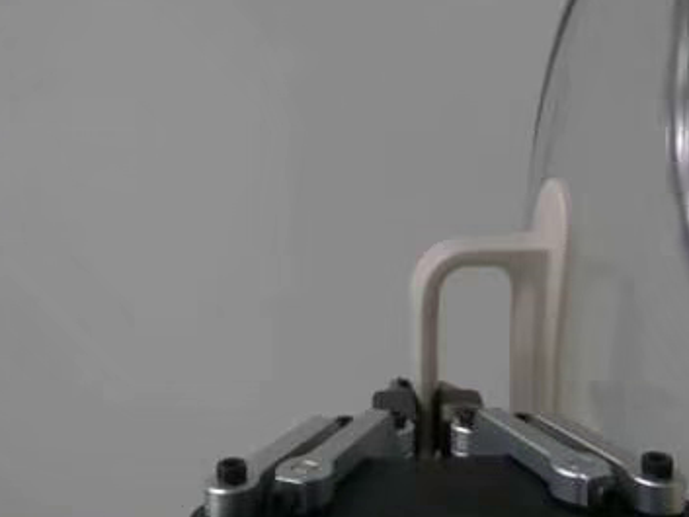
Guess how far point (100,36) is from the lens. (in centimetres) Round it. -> 50
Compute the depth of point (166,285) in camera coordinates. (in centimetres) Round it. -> 53
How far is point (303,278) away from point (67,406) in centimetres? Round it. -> 23
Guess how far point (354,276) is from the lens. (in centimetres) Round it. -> 52
